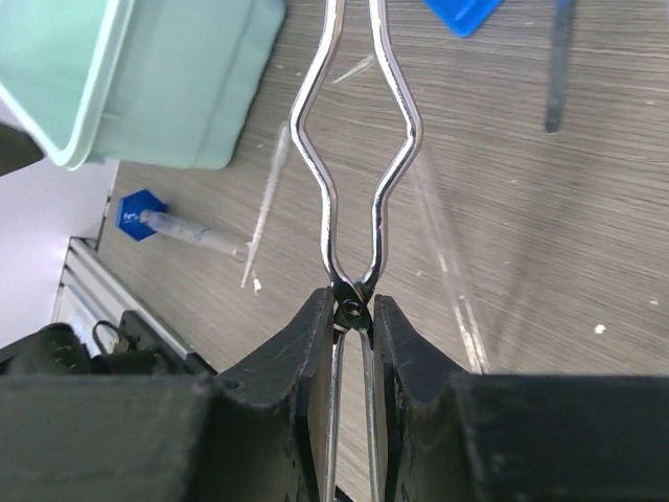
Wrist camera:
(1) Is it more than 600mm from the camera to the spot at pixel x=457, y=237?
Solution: No.
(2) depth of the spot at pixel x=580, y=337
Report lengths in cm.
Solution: The range from the camera to the spot at pixel x=580, y=337 is 23.7cm.
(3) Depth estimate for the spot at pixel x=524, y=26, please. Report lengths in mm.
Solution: Looking through the camera, the spot at pixel x=524, y=26 is about 267mm away.
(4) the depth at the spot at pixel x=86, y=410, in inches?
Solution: The distance from the camera to the spot at pixel x=86, y=410 is 1.3in.
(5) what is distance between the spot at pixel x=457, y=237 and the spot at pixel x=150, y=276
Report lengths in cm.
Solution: The distance from the spot at pixel x=457, y=237 to the spot at pixel x=150, y=276 is 38.7cm.
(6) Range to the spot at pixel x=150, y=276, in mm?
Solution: The estimated depth of the spot at pixel x=150, y=276 from the camera is 537mm.
